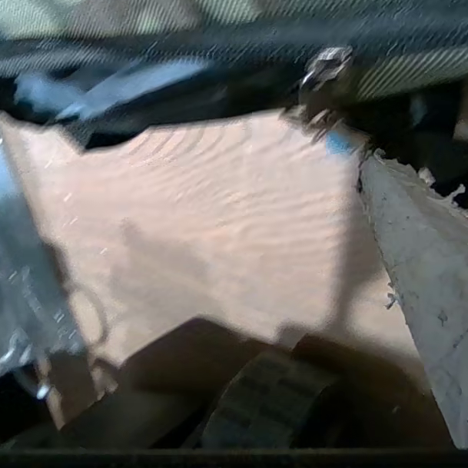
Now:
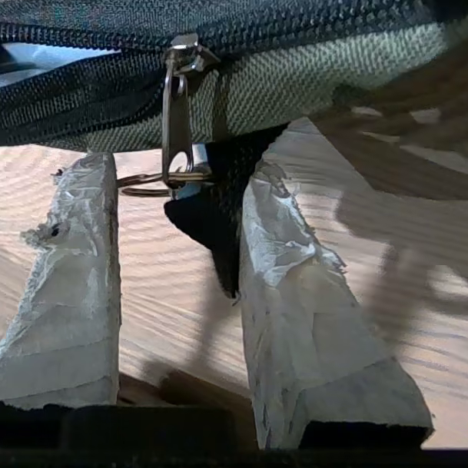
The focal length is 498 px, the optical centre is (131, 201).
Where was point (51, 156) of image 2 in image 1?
[174, 140]
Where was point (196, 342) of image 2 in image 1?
[331, 307]
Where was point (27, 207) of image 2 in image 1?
[153, 188]
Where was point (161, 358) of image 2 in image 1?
[296, 323]
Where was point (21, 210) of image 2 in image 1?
[149, 191]
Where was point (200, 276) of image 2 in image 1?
[332, 242]
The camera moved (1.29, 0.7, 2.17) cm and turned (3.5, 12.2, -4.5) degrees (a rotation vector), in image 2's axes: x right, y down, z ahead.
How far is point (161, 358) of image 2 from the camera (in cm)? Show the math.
Match in image 1: (296, 323)
Lens distortion: small
With the camera's turn undone = (296, 323) rotated by (-3.5, -12.2, 4.5) degrees = (176, 358)
Shift in x = 176 − 161 = 15 px
Pixels from centre = 176 − 131 = 45 px
Depth = (focal length × move right − pixels from centre × move ahead) / shift = (498 × 1.29 − 45 × 2.17) / 15 = (642.42 − 97.65) / 15 = 544.77 / 15 = 36.3 cm
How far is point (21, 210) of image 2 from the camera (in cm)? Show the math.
Match in image 1: (149, 191)
Lens distortion: small
With the camera's turn undone = (149, 191) rotated by (-3.5, -12.2, 4.5) degrees = (42, 219)
Shift in x = 42 − 21 = 21 px
Pixels from centre = 42 − 131 = -89 px
Depth = (focal length × move right − pixels from centre × move ahead) / shift = (498 × 1.29 − (-89) × 2.17) / 21 = (642.42 − (-193.13)) / 21 = 835.55 / 21 = 39.8 cm
